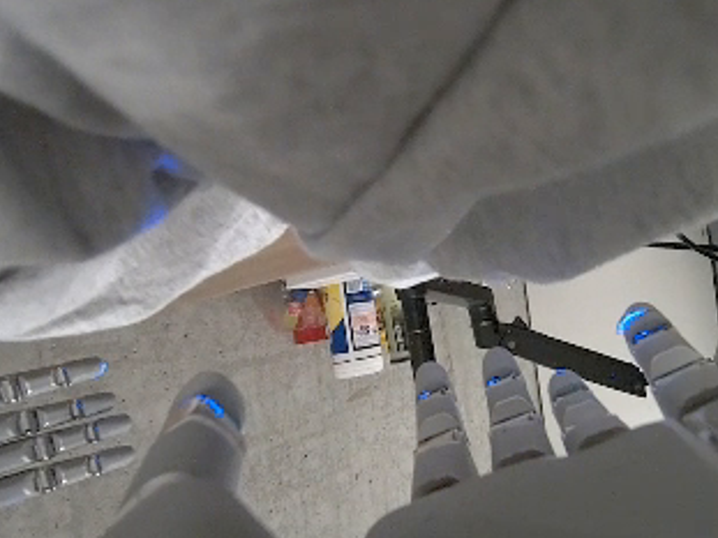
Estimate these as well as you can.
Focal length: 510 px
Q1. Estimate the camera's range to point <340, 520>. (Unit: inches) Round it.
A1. 49 inches or so.

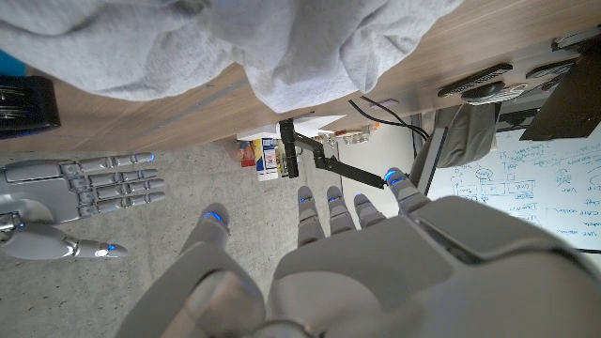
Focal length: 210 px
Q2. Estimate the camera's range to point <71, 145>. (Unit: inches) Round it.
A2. 22 inches or so.

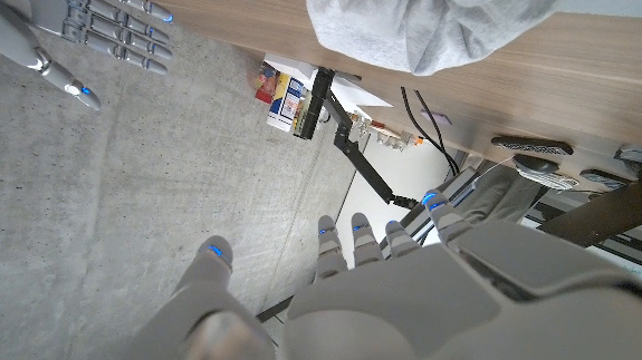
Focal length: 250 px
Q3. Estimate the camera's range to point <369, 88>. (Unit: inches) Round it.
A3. 29 inches or so.

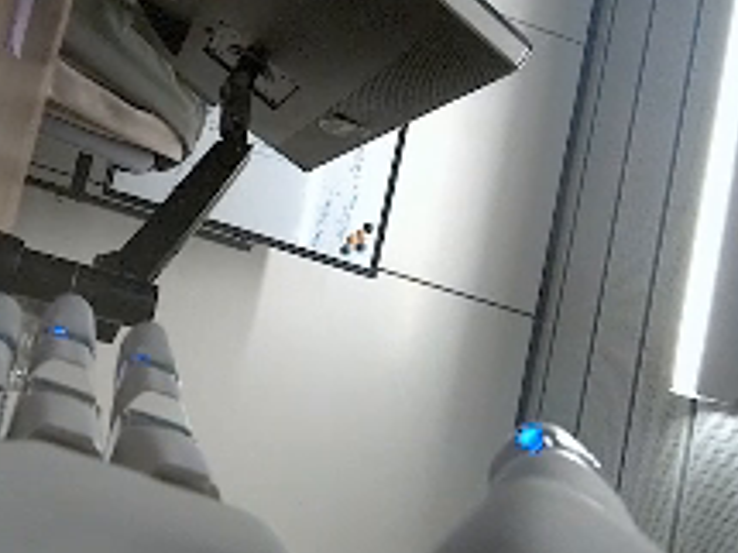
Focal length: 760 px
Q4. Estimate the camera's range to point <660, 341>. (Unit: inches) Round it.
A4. 83 inches or so.

